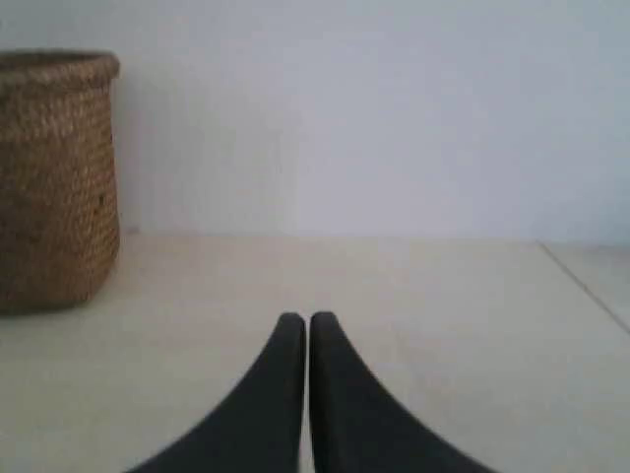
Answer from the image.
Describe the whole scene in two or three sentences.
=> A brown woven basket stands at the left on a pale, mostly empty surface, with a plain light wall behind it. Two dark, pointed gripper fingers reach up from the bottom of the view, close together and holding nothing visible.
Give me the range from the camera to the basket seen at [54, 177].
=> Roughly 465 mm from the viewpoint.
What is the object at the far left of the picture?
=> A woven basket
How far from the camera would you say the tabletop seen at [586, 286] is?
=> That's 600 mm.
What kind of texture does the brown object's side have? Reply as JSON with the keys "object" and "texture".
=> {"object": "brown container", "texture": "woven"}
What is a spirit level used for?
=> It is used to check whether a surface is perfectly horizontal or vertical.
